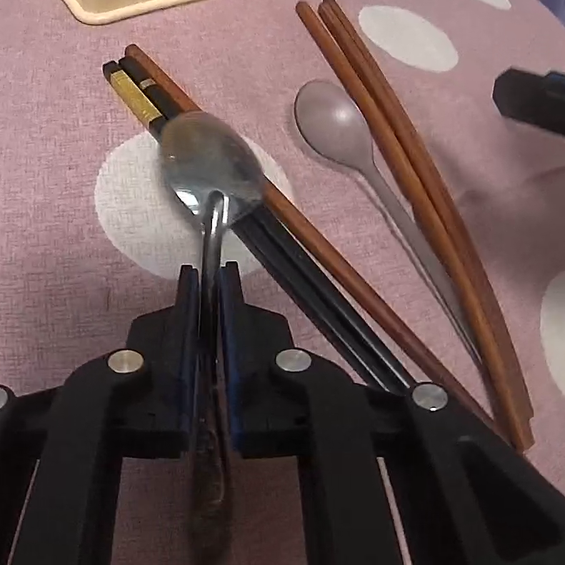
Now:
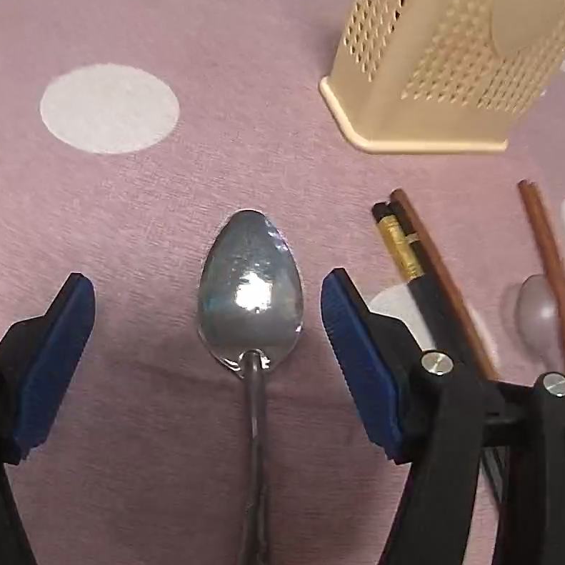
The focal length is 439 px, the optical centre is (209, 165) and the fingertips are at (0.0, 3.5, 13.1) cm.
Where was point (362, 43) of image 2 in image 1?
out of view
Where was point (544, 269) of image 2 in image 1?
[337, 76]
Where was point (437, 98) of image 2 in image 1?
out of view
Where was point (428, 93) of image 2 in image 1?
out of view
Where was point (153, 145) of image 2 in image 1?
out of view
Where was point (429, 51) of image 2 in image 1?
out of view
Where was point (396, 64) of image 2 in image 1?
out of view
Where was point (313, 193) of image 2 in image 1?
[41, 77]
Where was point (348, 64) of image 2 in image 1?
out of view
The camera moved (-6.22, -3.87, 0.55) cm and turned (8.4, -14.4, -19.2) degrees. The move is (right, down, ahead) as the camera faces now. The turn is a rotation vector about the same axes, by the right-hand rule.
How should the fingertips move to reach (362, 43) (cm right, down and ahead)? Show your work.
In image 1: out of view, so can't triangulate
Depth ≈ 21.0 cm
Right of the camera ≈ 7.9 cm
Down from the camera ≈ -6.2 cm
Offset = (right, down, depth) - fingertips = (7.9, -6.2, 21.0) - (0.0, 3.5, 13.1) = (7.9, -9.7, 7.9) cm
Between the fingers? no
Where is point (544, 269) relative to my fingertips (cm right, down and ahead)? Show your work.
In image 1: (337, 76)
Lens distortion: too large to triangulate
Depth ≈ 18.2 cm
Right of the camera ≈ 18.2 cm
Down from the camera ≈ 5.7 cm
Offset = (right, down, depth) - fingertips = (18.2, 5.7, 18.2) - (0.0, 3.5, 13.1) = (18.2, 2.2, 5.1) cm
Between the fingers? no
